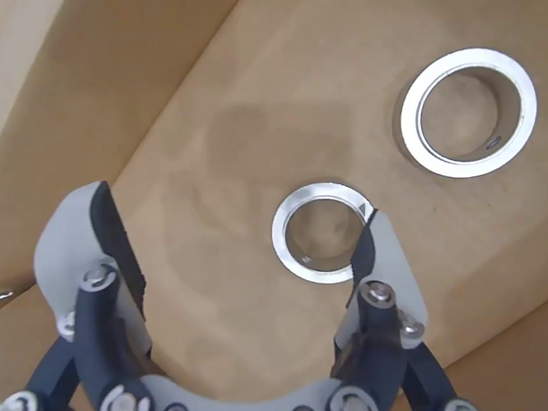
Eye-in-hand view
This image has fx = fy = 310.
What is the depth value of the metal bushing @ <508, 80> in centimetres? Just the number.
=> 10.8
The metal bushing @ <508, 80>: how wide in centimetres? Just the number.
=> 5.0
